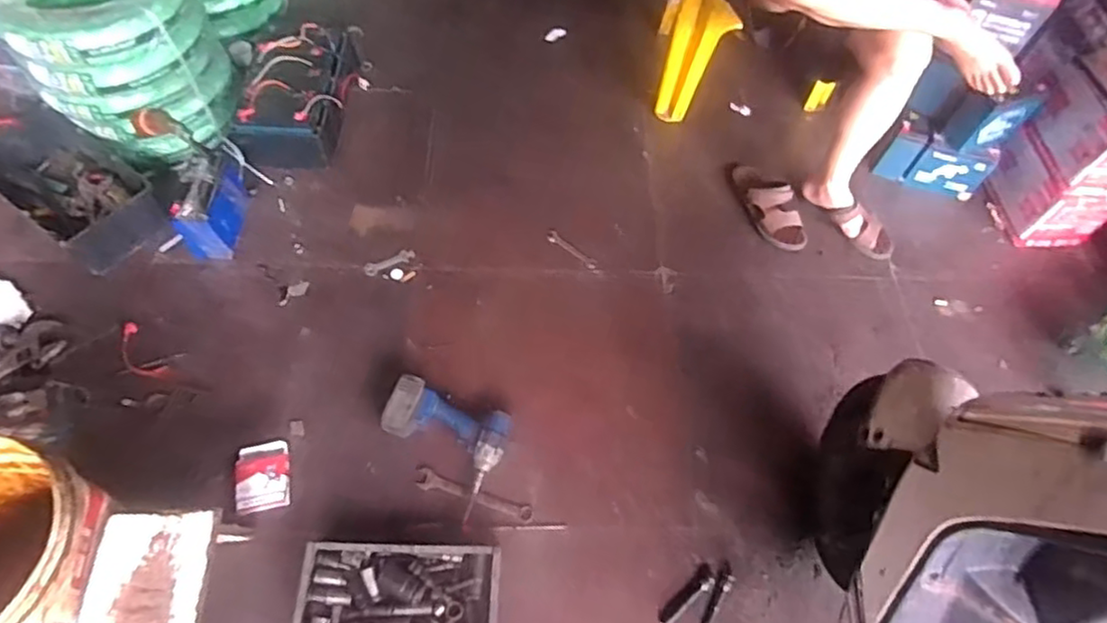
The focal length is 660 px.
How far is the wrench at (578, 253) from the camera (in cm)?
167.9
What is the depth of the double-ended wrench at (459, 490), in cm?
132.5
